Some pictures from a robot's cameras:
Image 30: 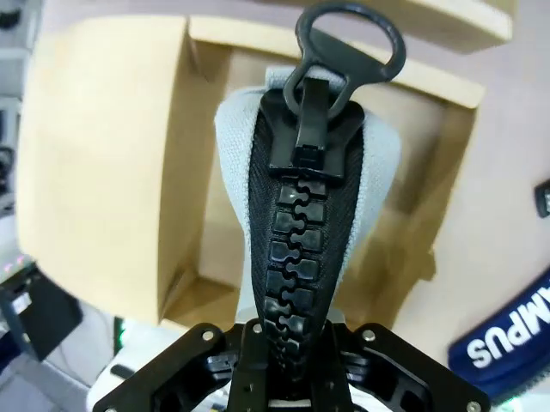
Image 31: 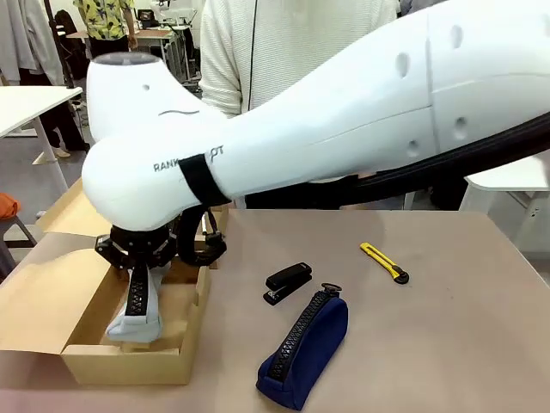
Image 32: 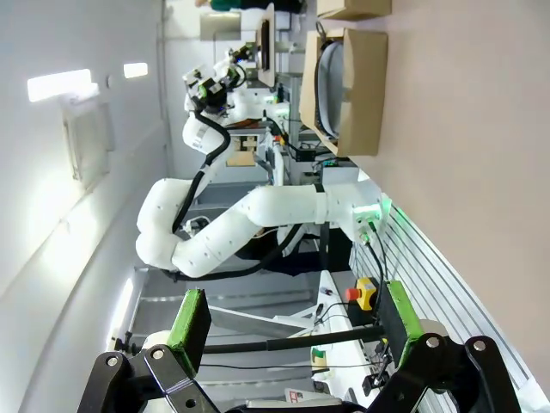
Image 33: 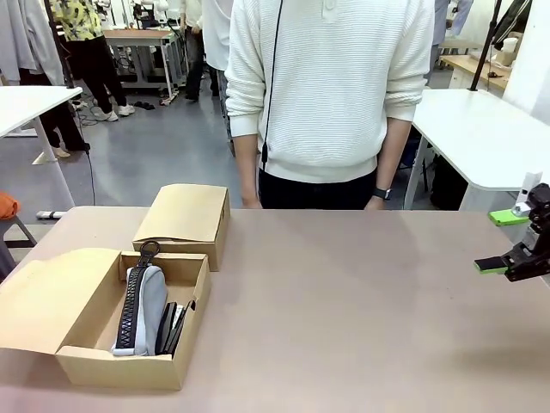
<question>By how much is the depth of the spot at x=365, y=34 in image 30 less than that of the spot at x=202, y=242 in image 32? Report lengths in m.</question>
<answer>0.634 m</answer>
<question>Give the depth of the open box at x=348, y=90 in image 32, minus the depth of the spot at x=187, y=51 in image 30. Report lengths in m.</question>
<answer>0.344 m</answer>
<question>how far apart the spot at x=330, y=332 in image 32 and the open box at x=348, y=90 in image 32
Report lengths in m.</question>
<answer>0.841 m</answer>
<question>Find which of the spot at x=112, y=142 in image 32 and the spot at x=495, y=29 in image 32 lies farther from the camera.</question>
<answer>the spot at x=112, y=142 in image 32</answer>
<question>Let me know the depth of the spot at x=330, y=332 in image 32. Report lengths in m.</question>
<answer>1.058 m</answer>
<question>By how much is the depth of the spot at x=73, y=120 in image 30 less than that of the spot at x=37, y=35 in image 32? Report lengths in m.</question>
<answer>1.324 m</answer>
